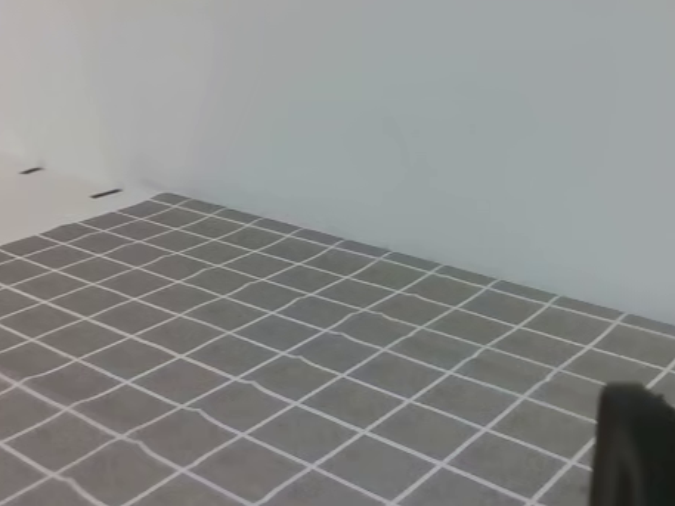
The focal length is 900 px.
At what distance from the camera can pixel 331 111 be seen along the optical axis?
69.7 centimetres

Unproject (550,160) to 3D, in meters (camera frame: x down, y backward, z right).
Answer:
(-0.061, -0.584, 0.139)

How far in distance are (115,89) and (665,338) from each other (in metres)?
0.571

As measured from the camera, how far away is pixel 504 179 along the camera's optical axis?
0.611 meters

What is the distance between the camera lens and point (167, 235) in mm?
742

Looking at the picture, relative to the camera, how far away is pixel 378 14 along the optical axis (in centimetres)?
63.8

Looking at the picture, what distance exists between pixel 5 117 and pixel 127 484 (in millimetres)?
731

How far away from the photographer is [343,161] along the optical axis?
70.5cm

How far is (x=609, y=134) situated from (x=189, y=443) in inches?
12.25

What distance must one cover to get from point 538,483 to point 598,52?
270 millimetres

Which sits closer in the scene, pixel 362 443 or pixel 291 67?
pixel 362 443

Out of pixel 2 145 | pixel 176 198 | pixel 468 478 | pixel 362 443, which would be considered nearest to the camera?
pixel 468 478

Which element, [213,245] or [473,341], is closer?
[473,341]

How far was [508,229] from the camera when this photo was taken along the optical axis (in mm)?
622

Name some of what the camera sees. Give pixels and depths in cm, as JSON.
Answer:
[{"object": "white wall", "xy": [353, 61], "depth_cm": 66.7}]

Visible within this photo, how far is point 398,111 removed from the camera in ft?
2.144

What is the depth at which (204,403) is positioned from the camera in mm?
482

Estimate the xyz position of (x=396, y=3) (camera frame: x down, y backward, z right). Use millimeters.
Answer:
(-173, -626, 41)
